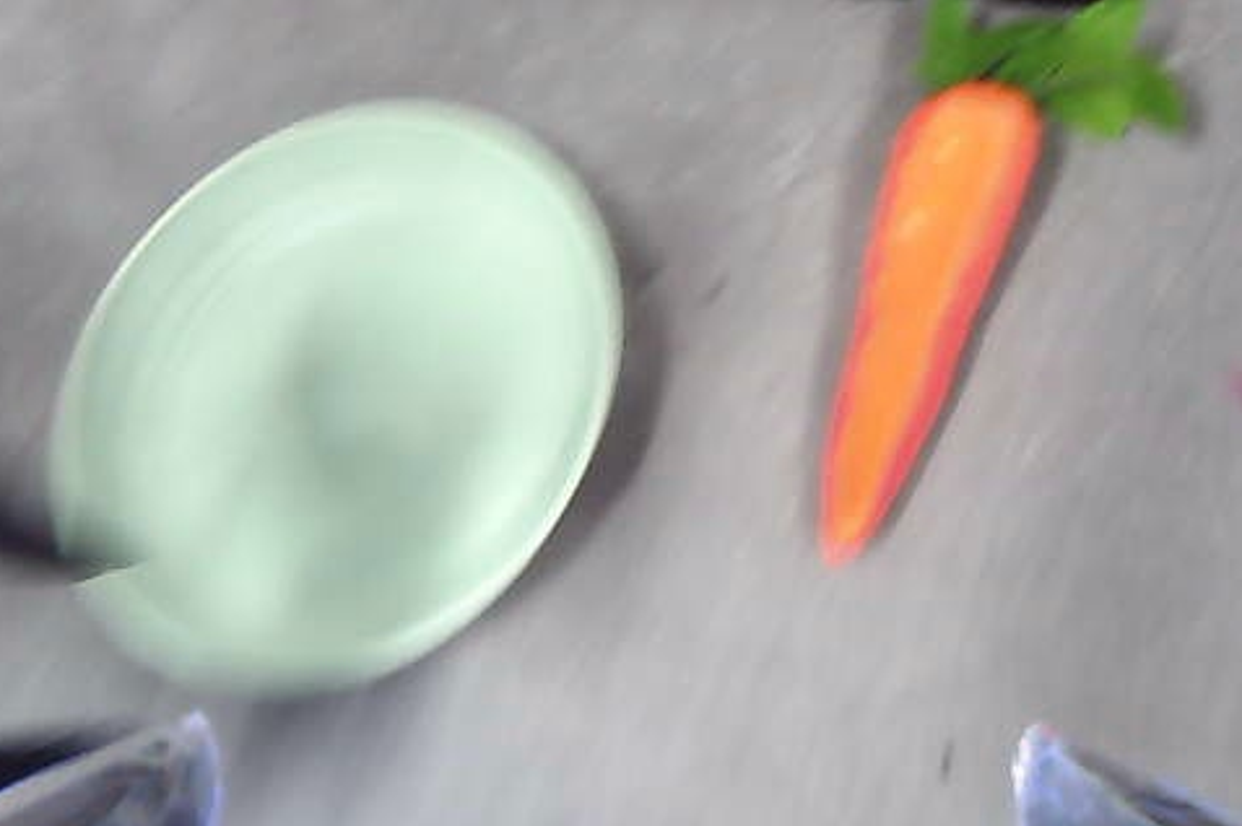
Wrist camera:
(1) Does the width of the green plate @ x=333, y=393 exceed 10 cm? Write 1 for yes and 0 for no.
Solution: 1
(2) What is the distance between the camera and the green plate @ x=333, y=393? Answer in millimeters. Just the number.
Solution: 412
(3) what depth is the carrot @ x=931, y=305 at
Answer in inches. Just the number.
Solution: 13
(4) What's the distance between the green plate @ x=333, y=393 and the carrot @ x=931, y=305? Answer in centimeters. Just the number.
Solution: 20
